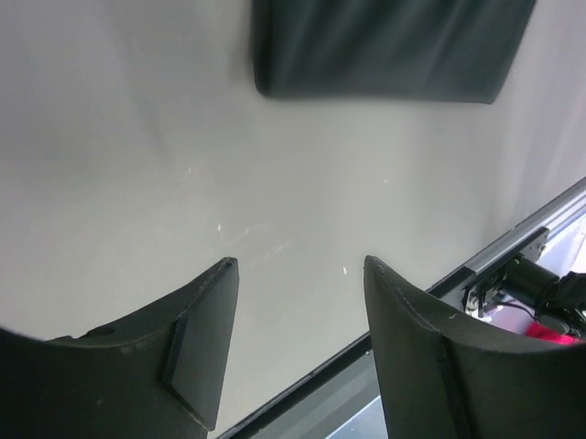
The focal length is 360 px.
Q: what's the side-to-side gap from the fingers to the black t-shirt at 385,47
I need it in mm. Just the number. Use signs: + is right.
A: 53
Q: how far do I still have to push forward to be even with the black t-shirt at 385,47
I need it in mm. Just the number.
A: 147
